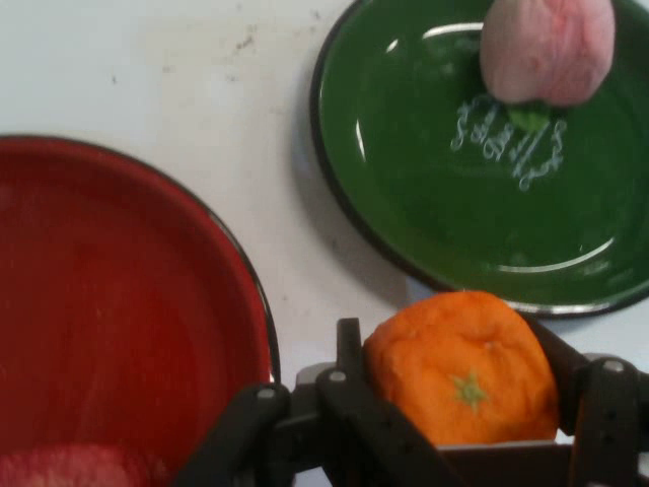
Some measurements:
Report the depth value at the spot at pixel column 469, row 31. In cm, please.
approximately 37.3 cm
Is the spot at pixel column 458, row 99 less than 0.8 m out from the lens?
yes
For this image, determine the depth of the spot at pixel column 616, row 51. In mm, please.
approximately 366 mm
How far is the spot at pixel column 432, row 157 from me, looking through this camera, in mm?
approximately 343 mm
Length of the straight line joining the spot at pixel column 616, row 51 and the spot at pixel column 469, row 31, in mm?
approximately 87 mm
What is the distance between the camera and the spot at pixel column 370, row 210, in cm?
approximately 30.8 cm
